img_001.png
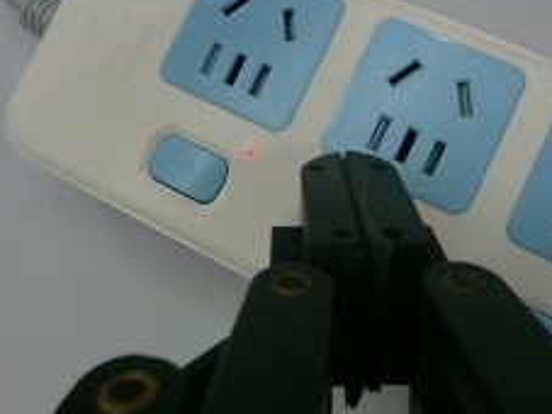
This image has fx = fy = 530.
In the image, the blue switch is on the left.
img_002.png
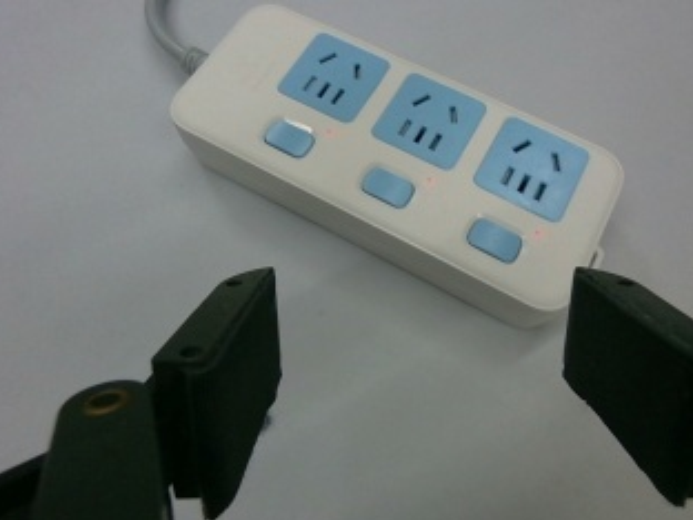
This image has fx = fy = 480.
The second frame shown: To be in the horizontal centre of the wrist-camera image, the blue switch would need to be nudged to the left.
